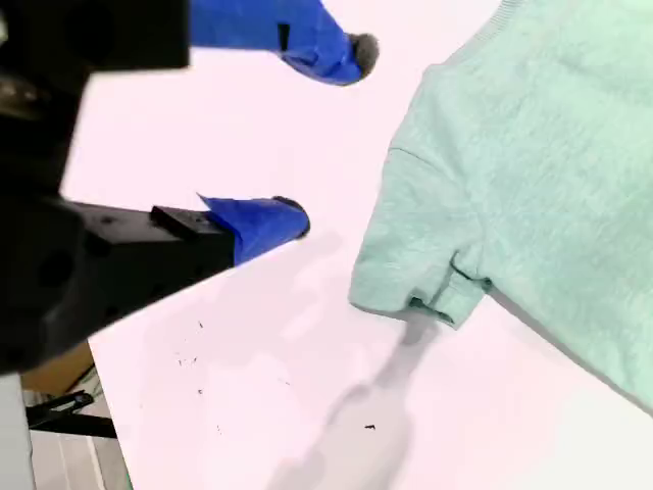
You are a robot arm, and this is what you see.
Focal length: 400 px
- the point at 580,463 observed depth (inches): 4.5
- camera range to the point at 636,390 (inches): 4.3
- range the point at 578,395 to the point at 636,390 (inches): 0.6
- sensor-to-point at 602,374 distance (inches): 4.6
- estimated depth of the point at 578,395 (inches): 4.7
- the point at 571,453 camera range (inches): 4.6
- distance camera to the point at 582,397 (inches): 4.6
